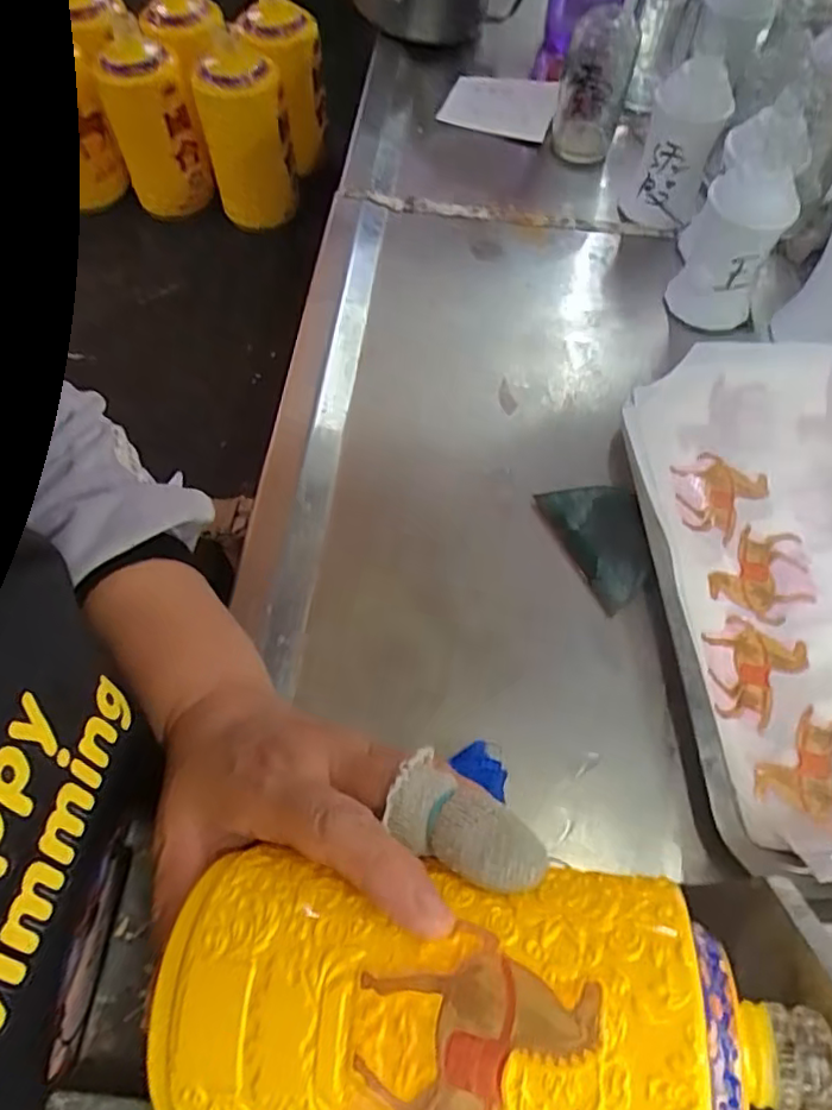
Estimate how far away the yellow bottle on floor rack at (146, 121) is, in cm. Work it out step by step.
Opposite edges: (123, 24), (187, 216)
Actual span: about 22.5 cm
Apparent span = sqrt((187 - 123)^2 + (216 - 24)^2) = 202 px
Focal length: about 700 px
Distance = focal length * actual span / apparent span = 700 * 22.5 / 202 = 78.0 cm
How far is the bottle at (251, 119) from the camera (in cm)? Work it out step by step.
Opposite edges: (227, 30), (263, 230)
Actual span: about 21.8 cm
Apparent span = sqrt((263 - 227)^2 + (230 - 30)^2) = 203 px
Distance = focal length * actual span / apparent span = 700 * 21.8 / 203 = 75.2 cm
